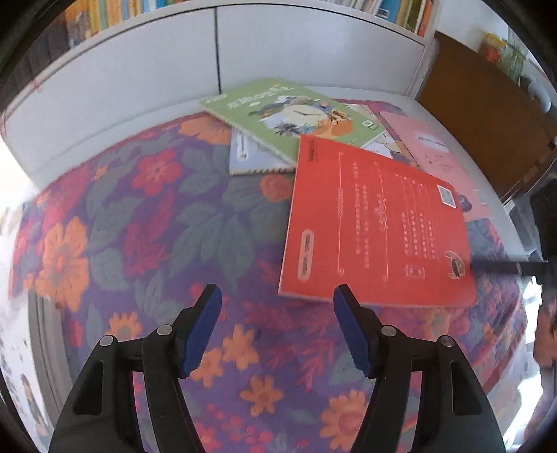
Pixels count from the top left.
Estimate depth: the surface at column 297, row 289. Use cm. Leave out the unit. 14.7
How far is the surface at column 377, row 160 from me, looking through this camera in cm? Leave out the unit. 20.8
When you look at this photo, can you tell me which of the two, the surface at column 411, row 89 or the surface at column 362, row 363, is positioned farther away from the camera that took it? surface at column 411, row 89
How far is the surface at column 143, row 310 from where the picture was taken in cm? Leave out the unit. 13.3
